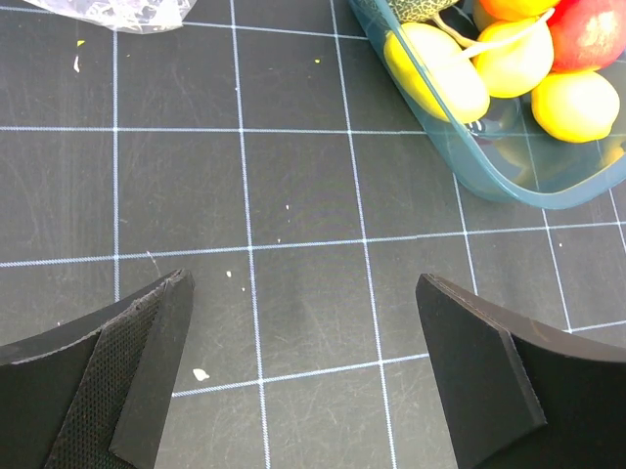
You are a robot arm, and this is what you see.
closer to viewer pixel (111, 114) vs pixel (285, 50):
Pixel (111, 114)
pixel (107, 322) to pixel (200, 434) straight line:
0.23 meters
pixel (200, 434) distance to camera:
0.28 meters
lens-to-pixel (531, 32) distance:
0.35 meters
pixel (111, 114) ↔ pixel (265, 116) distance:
0.13 meters
